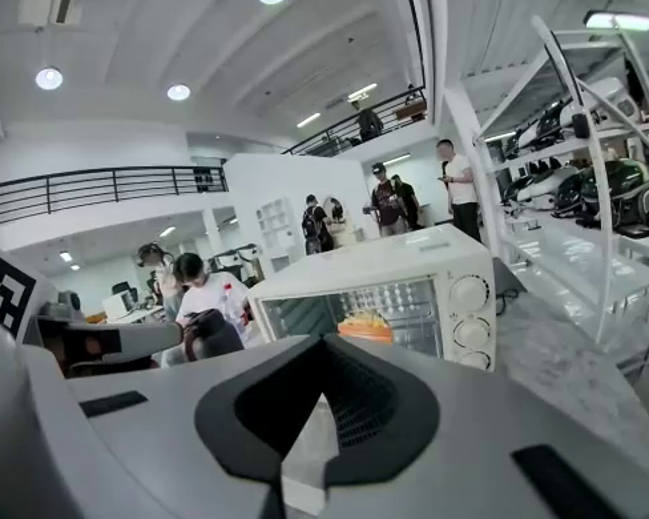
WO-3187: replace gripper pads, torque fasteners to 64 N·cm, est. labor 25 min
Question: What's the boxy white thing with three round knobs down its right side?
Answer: It's a countertop toaster oven.

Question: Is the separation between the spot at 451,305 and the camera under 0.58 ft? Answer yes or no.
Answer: No

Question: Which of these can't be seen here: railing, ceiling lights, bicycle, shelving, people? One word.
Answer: Bicycle

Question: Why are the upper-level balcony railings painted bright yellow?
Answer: They aren't yellow; the balcony railings are black.

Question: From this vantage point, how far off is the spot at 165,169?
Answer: Approx. 12.4 ft

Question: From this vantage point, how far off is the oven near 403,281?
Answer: Approx. 0.9 ft

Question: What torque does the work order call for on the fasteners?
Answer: The work order calls for 64 N·cm.

